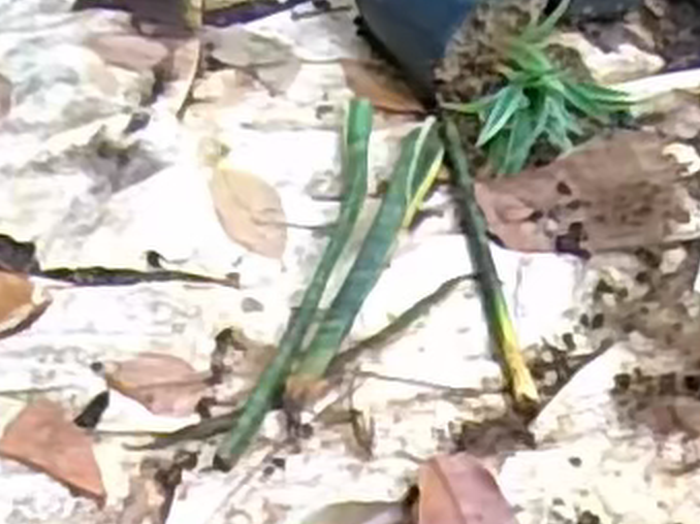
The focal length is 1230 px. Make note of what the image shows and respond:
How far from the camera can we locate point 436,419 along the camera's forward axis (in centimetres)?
78.0

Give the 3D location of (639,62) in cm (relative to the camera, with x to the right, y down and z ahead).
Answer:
(23.3, -16.1, 98.2)

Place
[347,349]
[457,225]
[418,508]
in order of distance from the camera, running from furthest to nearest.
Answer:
[457,225]
[347,349]
[418,508]

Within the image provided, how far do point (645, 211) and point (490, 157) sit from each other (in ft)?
0.39

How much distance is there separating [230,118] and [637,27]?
34.8 cm

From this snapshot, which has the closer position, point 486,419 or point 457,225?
point 486,419

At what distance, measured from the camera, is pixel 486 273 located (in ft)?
2.74

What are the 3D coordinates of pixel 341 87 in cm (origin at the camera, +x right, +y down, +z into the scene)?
(-0.6, -13.5, 96.0)

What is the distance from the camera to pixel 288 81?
3.155 ft

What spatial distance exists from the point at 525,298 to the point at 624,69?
247 millimetres

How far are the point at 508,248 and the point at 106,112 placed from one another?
1.017ft

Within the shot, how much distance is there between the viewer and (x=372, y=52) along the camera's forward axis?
0.97 m

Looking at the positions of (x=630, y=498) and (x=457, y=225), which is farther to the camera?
(x=457, y=225)

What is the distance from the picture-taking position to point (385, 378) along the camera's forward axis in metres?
0.79

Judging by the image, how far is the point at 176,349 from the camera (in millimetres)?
792

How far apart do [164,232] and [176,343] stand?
3.36 inches

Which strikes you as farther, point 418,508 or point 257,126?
point 257,126

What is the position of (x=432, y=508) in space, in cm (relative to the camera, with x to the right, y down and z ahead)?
(4.9, 14.6, 71.9)

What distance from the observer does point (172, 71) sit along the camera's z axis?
3.100 feet

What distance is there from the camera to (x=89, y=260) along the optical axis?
826mm

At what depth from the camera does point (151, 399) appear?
771 mm

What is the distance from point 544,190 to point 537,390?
169mm

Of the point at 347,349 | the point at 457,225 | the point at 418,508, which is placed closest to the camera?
the point at 418,508
